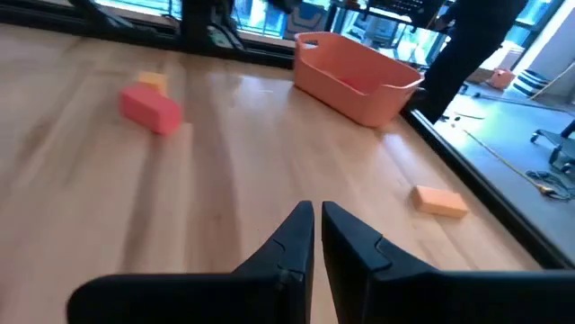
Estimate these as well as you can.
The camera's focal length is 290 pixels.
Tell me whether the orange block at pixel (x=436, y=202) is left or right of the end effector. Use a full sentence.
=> In the photo, the orange block at pixel (x=436, y=202) is found to the right of the gripper.
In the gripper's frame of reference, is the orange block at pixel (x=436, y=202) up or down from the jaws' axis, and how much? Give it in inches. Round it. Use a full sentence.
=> For the arm to point straight at the orange block at pixel (x=436, y=202), its up/down shift in the gripper's frame is 4 inches down.
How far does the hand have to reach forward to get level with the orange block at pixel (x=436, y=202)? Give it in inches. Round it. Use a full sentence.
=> The remaining forward travel before the fingers are even with the orange block at pixel (x=436, y=202) is 8 inches.
